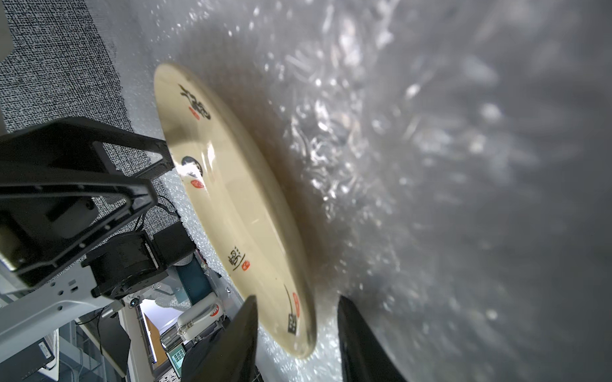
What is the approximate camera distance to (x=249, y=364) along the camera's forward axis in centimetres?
8.3

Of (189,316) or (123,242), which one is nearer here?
(123,242)

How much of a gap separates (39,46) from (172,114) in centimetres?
54.2

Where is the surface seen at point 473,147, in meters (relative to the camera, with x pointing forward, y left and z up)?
(0.042, -0.031, 0.007)

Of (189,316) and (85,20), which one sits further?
(189,316)

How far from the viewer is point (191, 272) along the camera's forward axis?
78.0 centimetres

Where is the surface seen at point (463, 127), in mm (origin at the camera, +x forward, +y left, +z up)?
(42, -29, 11)

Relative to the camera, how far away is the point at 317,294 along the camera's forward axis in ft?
0.381

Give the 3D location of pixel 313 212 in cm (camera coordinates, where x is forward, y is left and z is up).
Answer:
(9.0, -0.3, -0.8)

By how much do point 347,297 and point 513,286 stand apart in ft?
0.190

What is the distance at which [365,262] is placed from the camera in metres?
0.078

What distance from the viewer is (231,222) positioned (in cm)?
16.9

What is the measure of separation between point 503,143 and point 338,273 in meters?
0.071

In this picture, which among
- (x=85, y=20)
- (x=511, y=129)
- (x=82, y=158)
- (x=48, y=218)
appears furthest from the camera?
(x=85, y=20)

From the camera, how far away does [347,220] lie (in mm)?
77

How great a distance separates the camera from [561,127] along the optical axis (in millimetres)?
33

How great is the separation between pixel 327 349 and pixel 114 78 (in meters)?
0.649

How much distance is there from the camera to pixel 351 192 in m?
0.070

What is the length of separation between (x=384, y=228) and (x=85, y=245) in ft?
0.591

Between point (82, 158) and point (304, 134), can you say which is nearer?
point (304, 134)

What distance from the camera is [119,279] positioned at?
336mm

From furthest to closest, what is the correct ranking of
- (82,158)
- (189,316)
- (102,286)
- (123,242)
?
(189,316) → (123,242) → (102,286) → (82,158)

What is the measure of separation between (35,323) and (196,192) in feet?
1.113
